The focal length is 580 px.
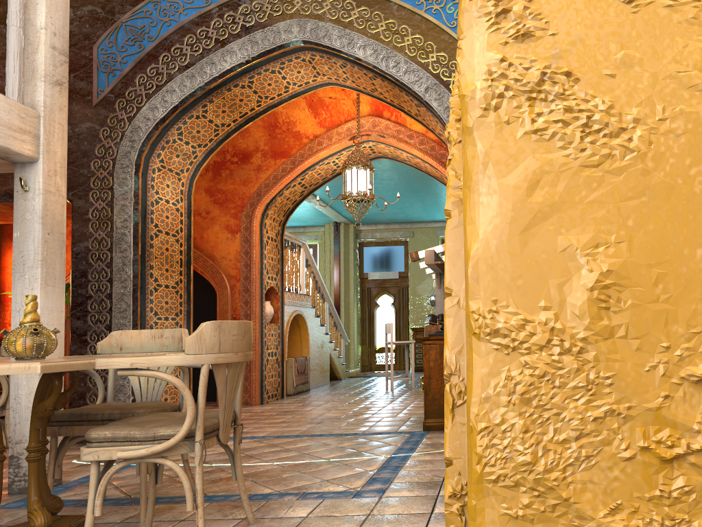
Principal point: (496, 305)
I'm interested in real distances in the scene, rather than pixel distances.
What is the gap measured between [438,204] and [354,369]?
5.01 metres

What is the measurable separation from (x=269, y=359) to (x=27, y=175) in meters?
6.03

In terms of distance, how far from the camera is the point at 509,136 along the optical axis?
2.01 ft

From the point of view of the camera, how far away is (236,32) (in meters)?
6.60

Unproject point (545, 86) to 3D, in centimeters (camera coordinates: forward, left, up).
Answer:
(61, -5, 23)

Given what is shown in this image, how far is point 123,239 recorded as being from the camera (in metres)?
6.43

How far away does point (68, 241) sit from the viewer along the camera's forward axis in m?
9.80

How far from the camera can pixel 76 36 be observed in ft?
21.8

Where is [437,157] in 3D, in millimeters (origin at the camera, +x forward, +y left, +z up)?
(9727, 943, 2462)

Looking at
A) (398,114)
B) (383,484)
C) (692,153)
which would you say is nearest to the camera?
(692,153)

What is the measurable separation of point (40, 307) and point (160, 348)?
1.05 meters

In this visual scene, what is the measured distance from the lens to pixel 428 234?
17530mm

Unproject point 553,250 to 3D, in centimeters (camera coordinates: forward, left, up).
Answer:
(61, -6, 6)

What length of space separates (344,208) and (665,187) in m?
15.4

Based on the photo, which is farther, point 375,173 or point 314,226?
point 314,226

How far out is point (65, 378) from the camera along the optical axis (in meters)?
9.65

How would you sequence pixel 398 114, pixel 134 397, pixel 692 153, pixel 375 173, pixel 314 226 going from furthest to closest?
pixel 314 226 > pixel 375 173 > pixel 398 114 > pixel 134 397 > pixel 692 153

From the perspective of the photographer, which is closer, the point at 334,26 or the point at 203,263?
the point at 334,26

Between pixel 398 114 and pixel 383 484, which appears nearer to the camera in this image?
pixel 383 484

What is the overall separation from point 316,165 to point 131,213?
3.90 meters

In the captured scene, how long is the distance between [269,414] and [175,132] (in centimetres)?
393

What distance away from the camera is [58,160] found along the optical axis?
4560mm

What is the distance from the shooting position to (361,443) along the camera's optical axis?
5.83m
